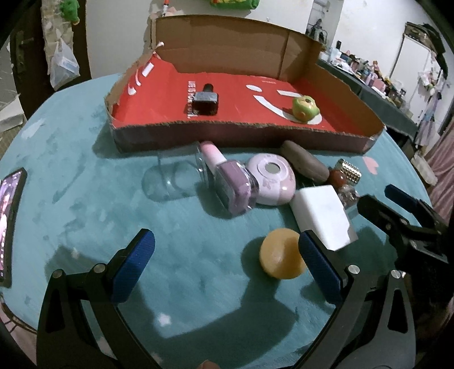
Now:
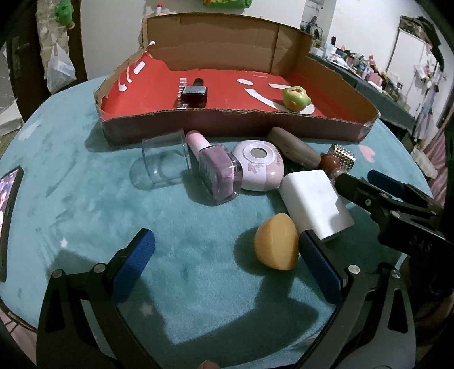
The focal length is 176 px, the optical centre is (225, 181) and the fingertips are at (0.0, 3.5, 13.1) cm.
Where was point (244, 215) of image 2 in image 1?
[257, 228]
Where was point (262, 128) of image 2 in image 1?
[274, 140]
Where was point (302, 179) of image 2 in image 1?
[313, 195]
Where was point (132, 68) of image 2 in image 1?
[140, 71]
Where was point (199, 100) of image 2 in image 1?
[210, 108]
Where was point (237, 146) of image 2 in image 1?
[251, 160]
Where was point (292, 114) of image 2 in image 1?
[304, 128]
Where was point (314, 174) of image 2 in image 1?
[324, 190]
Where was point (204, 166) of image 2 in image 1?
[221, 181]
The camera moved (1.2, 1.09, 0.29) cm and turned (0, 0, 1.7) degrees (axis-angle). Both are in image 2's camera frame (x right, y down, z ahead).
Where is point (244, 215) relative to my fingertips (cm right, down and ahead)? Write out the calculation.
Match in image 1: (257, 228)
Lens distortion: too large to triangulate
Estimated depth: about 13.0 cm
Right of the camera = (x - centre x) * depth / focal length = (244 - 225) * 13.0 / 176 = 1.4 cm
Down from the camera = (y - centre y) * depth / focal length = (215 - 181) * 13.0 / 176 = 2.5 cm
Offset = (right, down, depth) - fingertips = (1.4, 2.5, 13.0) - (0.0, 3.5, 13.1) = (1.4, -1.0, -0.1) cm
Would closing now pinch that exact spot? yes
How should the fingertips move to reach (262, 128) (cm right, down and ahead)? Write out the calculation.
Match in image 1: (274, 140)
Lens distortion: small
Corrected for the turn = (274, 140) rotated by (0, 0, -1.7) degrees = (273, 139)
Disparity in x = 273 - 262 = 11 px
Pixels from centre = 273 - 225 = 48 px
Depth = (focal length * move right - pixels from centre * move ahead) / disparity = (176 * 1.2 - 48 * 0.29) / 11 = (211.2 - 13.92) / 11 = 197.28 / 11 = 17.9 cm
Right of the camera: about 4.0 cm
Down from the camera: about -5.6 cm
Offset = (right, down, depth) - fingertips = (4.0, -5.6, 17.9) - (0.0, 3.5, 13.1) = (4.0, -9.1, 4.8) cm
Would closing now pinch that exact spot? no
